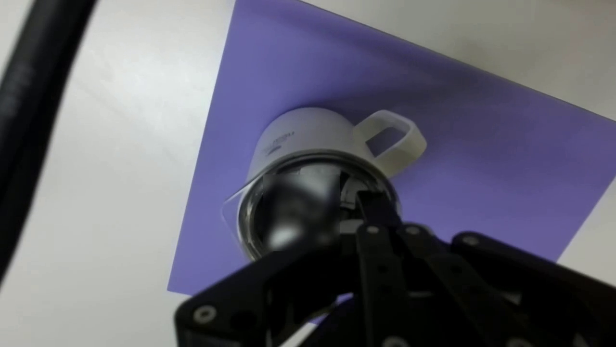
Query: Would you say pixel (372, 223) lies more than 25 centimeters from where the camera is? Write 1 for yes and 0 for no.
Result: 0
Query: Pixel (235, 150) is how far from the camera, in cm?
Result: Approximately 26.7 centimeters
Query: Estimate the distance between the camera and pixel (450, 75). Give it in cm.
Result: Approximately 25.4 centimeters
